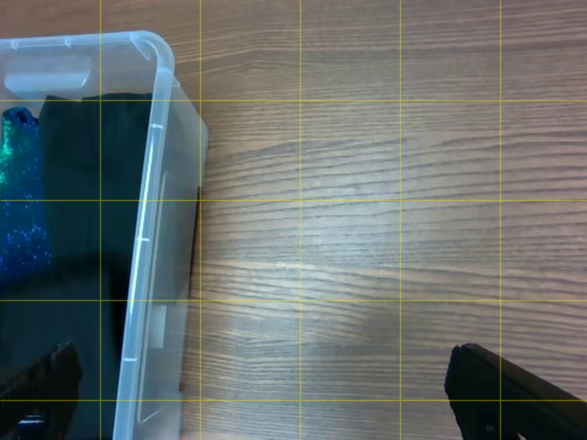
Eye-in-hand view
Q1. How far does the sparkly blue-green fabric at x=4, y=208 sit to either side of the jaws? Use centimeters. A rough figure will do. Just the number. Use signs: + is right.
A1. -27

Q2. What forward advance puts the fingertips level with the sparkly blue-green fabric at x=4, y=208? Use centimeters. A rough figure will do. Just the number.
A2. 30

